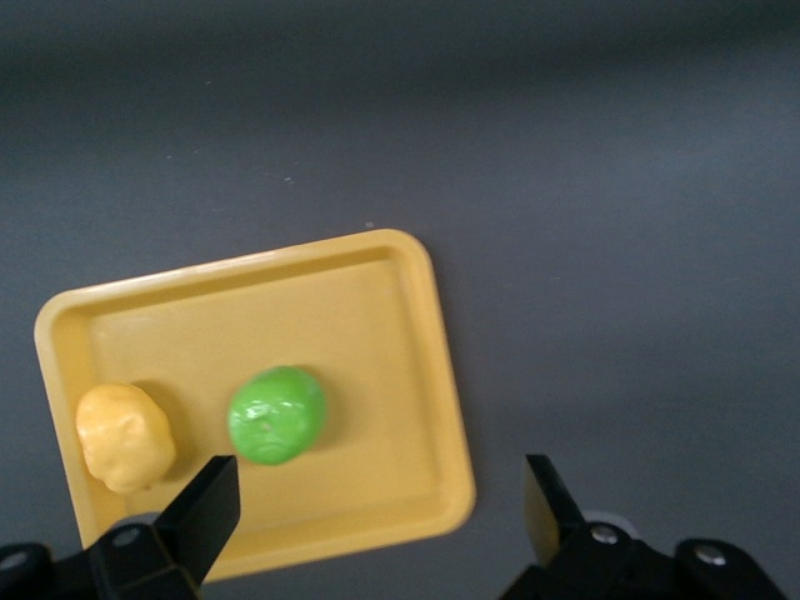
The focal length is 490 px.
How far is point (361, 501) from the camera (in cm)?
43.6
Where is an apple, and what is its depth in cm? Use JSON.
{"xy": [276, 414], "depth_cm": 36.9}
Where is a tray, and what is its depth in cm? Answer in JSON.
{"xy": [414, 375], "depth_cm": 43.3}
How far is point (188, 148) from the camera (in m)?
0.42
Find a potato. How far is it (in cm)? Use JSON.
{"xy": [123, 436], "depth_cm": 37.7}
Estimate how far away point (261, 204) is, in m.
0.42
